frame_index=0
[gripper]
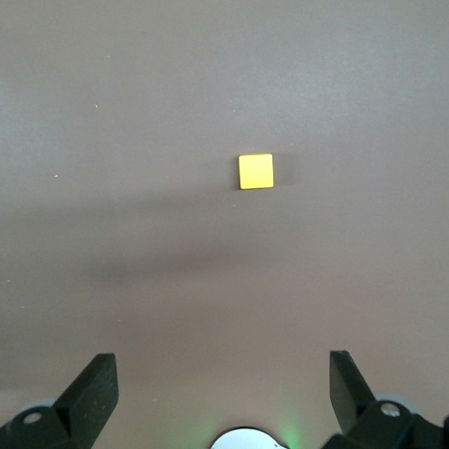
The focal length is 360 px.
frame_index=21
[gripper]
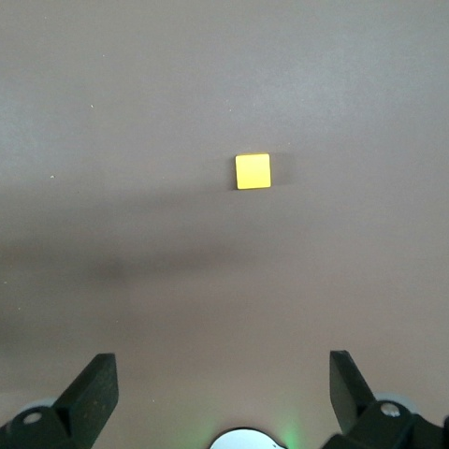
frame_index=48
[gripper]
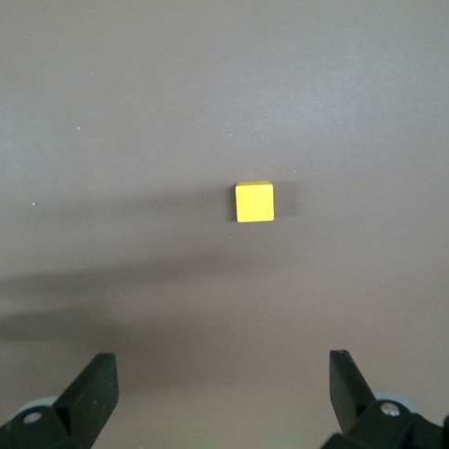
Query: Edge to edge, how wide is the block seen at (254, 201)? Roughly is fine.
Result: About 54 mm across.
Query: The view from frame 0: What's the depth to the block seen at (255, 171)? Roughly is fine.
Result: 566 mm from the camera.
